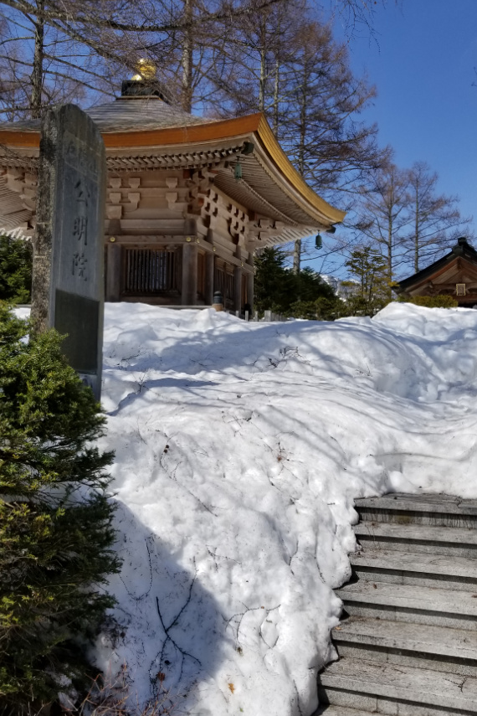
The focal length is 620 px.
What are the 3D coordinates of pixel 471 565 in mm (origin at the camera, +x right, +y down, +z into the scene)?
(1488, 1325, 3926)

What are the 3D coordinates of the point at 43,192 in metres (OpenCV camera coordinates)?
(-1.44, -1.22, 4.63)

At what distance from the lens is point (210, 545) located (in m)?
3.82

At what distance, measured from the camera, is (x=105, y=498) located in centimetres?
324

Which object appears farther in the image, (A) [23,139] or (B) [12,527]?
(A) [23,139]

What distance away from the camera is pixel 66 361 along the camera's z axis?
10.9ft

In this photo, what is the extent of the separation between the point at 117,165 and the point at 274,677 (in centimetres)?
992

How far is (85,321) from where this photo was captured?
5.03 metres

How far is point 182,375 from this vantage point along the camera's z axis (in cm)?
728

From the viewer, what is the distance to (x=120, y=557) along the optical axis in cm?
358

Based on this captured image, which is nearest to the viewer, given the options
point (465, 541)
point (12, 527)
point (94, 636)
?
point (12, 527)

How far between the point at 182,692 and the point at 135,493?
128 cm

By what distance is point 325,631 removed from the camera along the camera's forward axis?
3.60m

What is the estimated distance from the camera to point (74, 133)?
16.0 feet

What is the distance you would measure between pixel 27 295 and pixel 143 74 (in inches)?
337

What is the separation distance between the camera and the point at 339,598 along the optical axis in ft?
12.7

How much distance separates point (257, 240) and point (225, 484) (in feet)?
40.9

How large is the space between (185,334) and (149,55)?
13.2 ft

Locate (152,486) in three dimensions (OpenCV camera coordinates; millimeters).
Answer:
(-563, 842, 4095)

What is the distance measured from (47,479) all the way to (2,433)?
285 millimetres

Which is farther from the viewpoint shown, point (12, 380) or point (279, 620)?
point (279, 620)

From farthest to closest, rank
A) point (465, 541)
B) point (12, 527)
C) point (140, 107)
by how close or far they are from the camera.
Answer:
point (140, 107) → point (465, 541) → point (12, 527)

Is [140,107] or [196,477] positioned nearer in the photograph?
[196,477]
